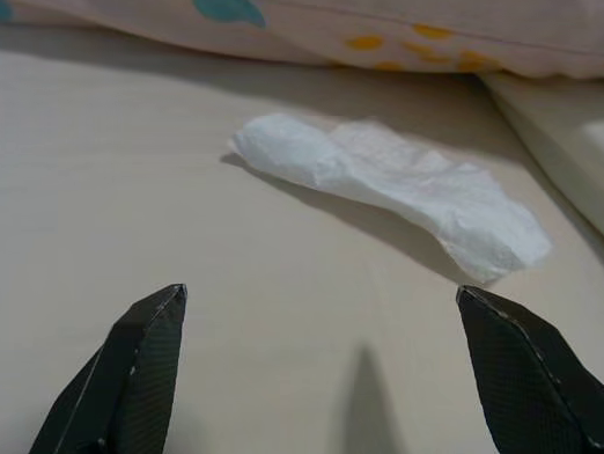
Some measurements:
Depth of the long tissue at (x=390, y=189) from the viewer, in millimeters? about 193 millimeters
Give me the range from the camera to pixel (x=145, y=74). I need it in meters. about 0.24 meters
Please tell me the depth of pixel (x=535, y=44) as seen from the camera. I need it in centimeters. about 20 centimeters
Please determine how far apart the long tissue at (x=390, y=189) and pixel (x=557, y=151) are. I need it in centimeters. about 10 centimeters
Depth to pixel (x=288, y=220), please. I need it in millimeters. about 190 millimeters
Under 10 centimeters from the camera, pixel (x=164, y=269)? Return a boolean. false
